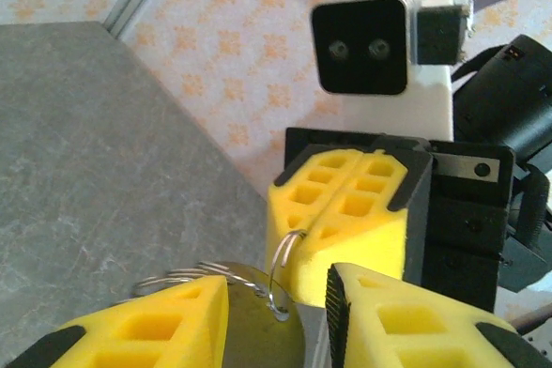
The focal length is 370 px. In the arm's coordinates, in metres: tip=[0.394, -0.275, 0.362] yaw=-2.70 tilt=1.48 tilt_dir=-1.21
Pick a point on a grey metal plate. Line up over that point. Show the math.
Grey metal plate: pixel (254, 332)
Where the gripper would land: (251, 299)
Offset right in the picture ~ 0.004 m
Offset up in the picture ~ -0.008 m
Picture right, in the arm's axes = (cos(yaw), sin(yaw)) = (cos(-2.70), sin(-2.70)) = (-0.904, -0.427)
Picture up, in the arm's axes = (-sin(yaw), cos(yaw)) = (0.427, -0.904)
Move = offset right * picture right + offset up * picture up = 0.004 * (-0.904, -0.427) + (-0.008) * (0.427, -0.904) = (-0.007, 0.006) m
Target = tip + move = (0.394, -0.275) + (-0.007, 0.006) = (0.387, -0.269) m
Distance to move = sqrt((-0.007)**2 + 0.006**2) = 0.009 m
Already lined up (within 0.02 m)? 0.009 < 0.02, so yes
